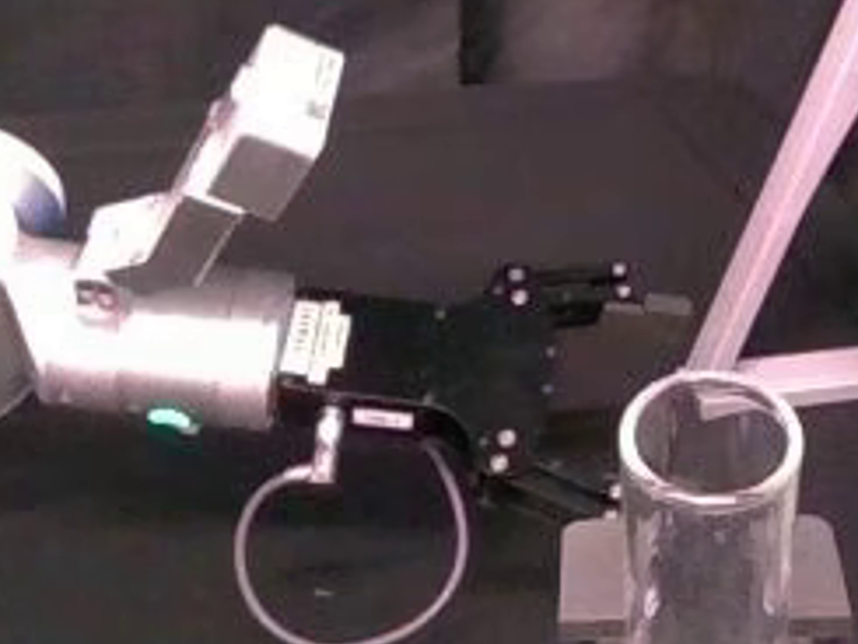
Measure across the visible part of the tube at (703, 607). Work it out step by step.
Real span ≈ 1.6 cm
Edges: (628, 607), (789, 607)
Span in the image = 789 − 628 = 161 px
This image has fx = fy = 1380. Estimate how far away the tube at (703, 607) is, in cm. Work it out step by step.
Distance from the camera = focal length × real span / span in the image = 1380 × 1.6 / 161 = 13.7 cm
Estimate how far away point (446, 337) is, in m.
0.50
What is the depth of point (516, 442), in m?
0.47
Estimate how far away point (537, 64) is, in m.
0.95
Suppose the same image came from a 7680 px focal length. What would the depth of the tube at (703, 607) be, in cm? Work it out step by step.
Distance from the camera = focal length × real span / span in the image = 7680 × 1.6 / 161 = 76.3 cm
